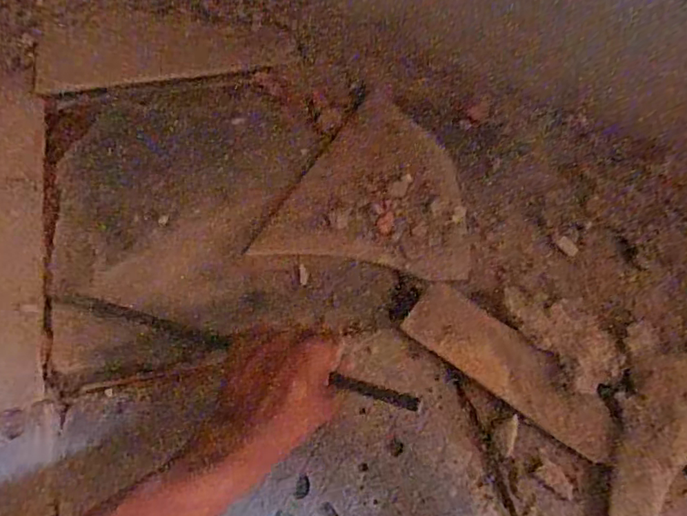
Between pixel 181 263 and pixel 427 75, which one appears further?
pixel 427 75

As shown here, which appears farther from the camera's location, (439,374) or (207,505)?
(439,374)

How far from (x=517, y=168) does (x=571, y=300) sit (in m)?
0.19

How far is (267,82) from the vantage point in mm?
708

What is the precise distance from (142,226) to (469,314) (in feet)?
1.22

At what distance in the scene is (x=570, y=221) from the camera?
2.029ft

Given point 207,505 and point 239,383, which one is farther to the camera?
point 239,383

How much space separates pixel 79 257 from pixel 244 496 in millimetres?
305

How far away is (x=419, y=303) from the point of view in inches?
22.13

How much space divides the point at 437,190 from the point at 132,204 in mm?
354

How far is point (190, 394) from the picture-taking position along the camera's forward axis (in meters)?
0.51

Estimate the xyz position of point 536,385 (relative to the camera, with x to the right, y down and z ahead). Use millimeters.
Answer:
(189, 125, 518)

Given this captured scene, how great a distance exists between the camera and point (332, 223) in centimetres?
59.5

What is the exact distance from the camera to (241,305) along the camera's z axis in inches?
21.80

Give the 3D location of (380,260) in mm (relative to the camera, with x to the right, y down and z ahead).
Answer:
(40, 3, 579)

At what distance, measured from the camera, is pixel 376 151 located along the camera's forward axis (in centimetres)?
64.1

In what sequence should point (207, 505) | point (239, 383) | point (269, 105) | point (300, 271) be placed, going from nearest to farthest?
point (207, 505)
point (239, 383)
point (300, 271)
point (269, 105)

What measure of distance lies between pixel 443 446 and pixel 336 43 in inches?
20.72

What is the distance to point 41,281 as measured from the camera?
1.814 feet

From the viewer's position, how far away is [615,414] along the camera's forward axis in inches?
19.54

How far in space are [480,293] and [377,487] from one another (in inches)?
8.78

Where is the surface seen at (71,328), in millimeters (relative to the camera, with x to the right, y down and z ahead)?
(-275, 71, 535)

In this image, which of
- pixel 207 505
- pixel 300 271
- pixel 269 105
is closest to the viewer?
pixel 207 505
